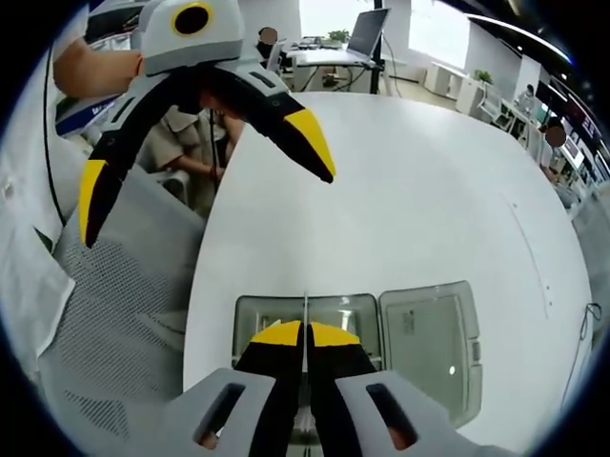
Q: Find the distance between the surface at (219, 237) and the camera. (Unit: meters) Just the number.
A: 0.24
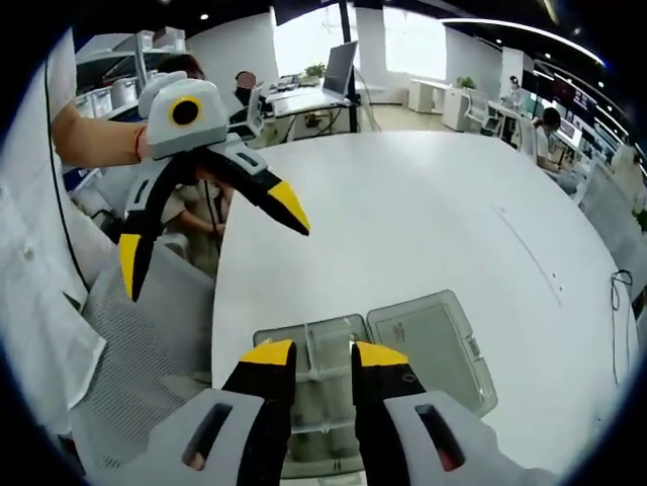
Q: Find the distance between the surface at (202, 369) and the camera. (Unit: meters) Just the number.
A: 0.22
